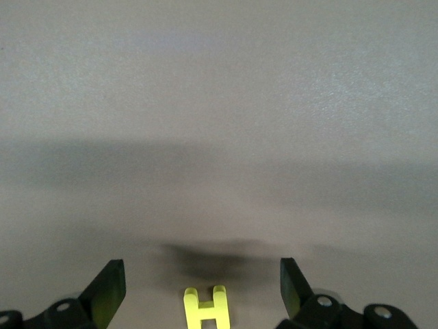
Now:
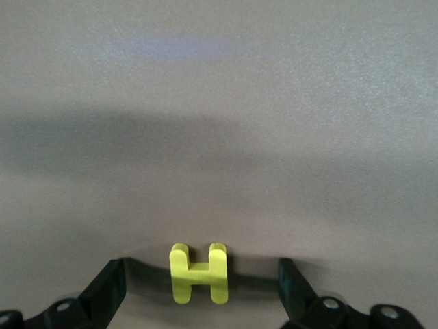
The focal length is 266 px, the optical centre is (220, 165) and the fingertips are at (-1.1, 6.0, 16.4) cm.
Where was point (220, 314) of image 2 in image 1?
out of view
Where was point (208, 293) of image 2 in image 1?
[214, 324]
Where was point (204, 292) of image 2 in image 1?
[212, 324]
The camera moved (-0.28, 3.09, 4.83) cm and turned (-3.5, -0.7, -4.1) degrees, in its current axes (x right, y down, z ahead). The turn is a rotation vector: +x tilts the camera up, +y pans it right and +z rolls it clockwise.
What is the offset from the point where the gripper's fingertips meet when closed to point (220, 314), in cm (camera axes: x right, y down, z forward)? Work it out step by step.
Same point in image 1: out of view, so can't triangulate
Depth ≈ 14.9 cm
Right of the camera = (x - centre x) * depth / focal length = (220 - 220) * 14.9 / 266 = 0.0 cm
Down from the camera = (y - centre y) * depth / focal length = (314 - 165) * 14.9 / 266 = 8.3 cm
Offset = (right, down, depth) - fingertips = (0.0, 8.3, 14.9) - (-1.1, 6.0, 16.4) = (1.1, 2.3, -1.5) cm
Is that point where the fingertips would close? no
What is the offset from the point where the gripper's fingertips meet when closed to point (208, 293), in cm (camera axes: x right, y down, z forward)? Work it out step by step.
Same point in image 1: (214, 324)
Lens distortion: small
Corrected for the turn = (214, 324) rotated by (3.5, 0.7, 4.1) degrees = (207, 302)
Disparity in y = 302 - 293 = 9 px, too small to triangulate
Depth ≈ 14.7 cm
Right of the camera = (x - centre x) * depth / focal length = (208 - 220) * 14.7 / 266 = -0.7 cm
Down from the camera = (y - centre y) * depth / focal length = (293 - 165) * 14.7 / 266 = 7.1 cm
Offset = (right, down, depth) - fingertips = (-0.7, 7.1, 14.7) - (-1.1, 6.0, 16.4) = (0.4, 1.1, -1.7) cm
Is that point where the fingertips would close? yes
